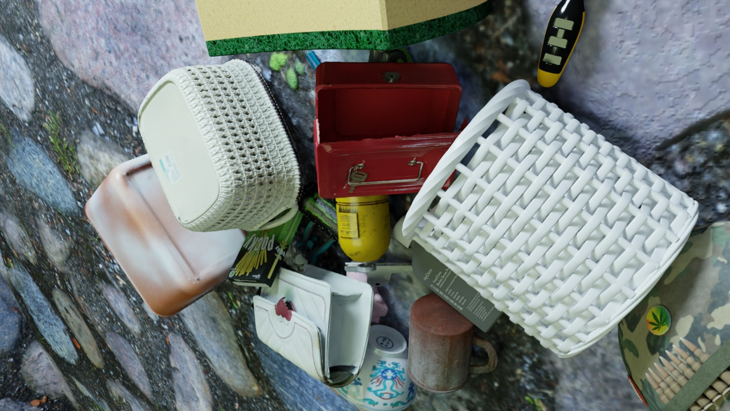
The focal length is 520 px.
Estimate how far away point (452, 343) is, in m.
0.66
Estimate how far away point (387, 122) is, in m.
0.52
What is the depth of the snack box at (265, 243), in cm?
81.2
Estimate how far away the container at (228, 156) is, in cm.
74.3
